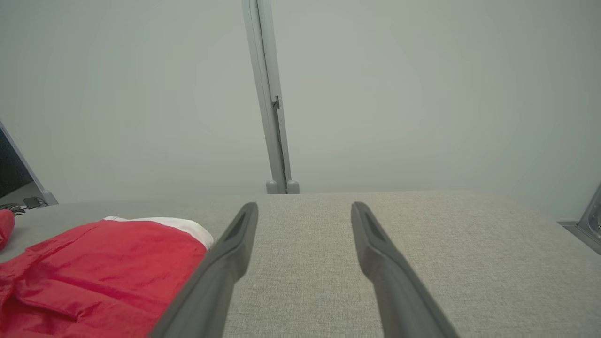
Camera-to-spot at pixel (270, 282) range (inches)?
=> 9.8
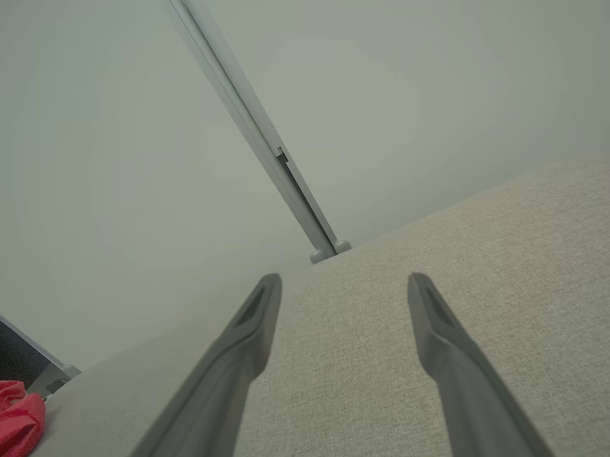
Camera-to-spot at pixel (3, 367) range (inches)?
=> 65.2
